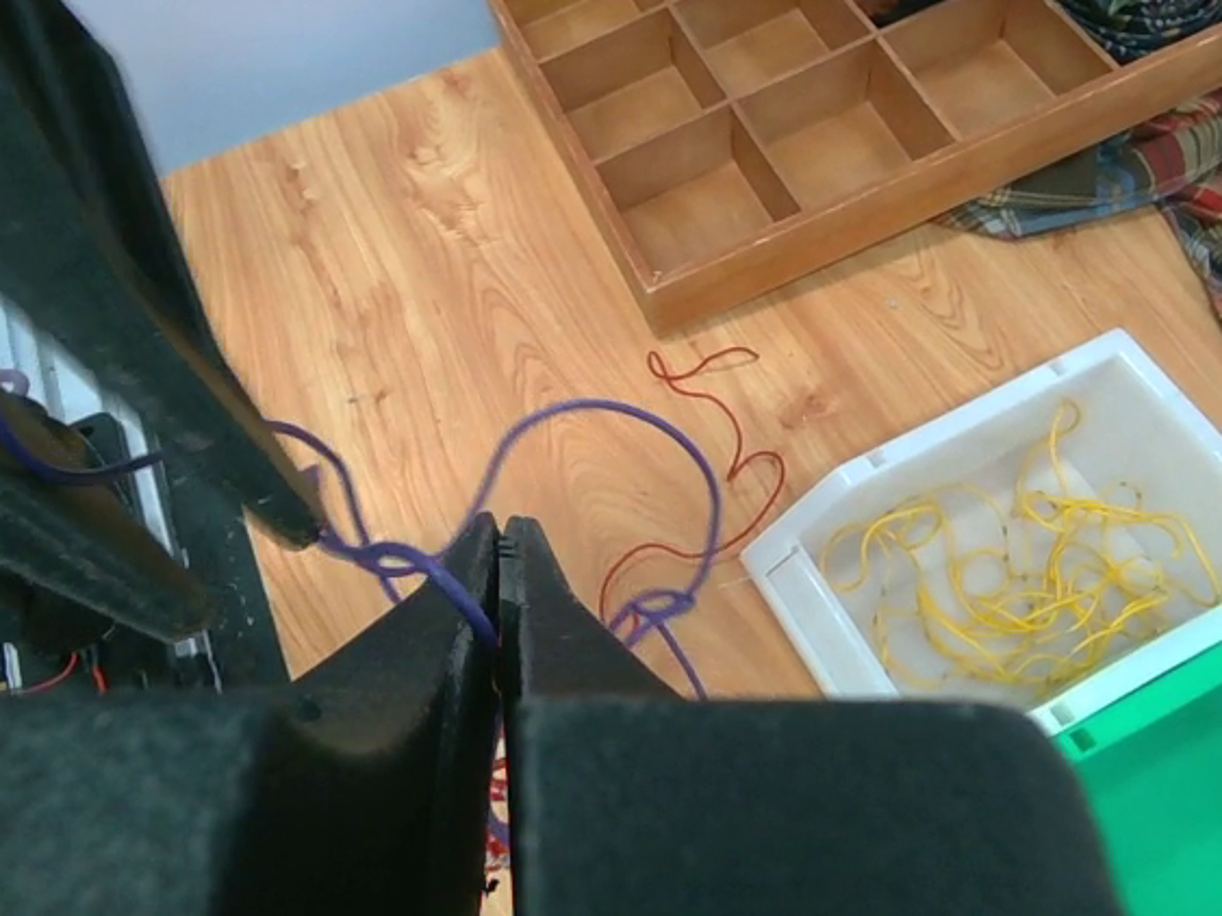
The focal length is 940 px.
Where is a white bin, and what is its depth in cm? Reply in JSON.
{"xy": [1144, 441], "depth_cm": 38.9}
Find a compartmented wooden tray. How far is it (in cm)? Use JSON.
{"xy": [773, 129], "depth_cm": 52.3}
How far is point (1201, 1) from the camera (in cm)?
45.2
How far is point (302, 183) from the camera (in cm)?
57.8
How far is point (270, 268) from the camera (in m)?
0.551
